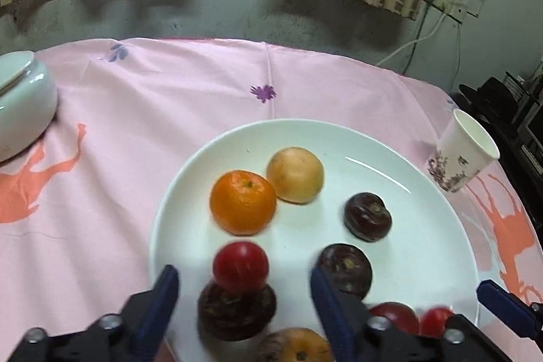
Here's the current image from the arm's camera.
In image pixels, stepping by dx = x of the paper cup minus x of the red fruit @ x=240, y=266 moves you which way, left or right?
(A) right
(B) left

A

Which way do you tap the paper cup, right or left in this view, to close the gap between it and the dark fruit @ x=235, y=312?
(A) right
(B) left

B

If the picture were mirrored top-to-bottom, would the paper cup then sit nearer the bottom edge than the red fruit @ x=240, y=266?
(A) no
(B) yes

B

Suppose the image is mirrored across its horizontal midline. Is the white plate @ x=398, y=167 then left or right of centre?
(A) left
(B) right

B

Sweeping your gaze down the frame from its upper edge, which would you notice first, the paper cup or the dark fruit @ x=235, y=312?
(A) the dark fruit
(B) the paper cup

B

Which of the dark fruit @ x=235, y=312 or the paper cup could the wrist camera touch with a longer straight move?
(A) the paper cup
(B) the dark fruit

A

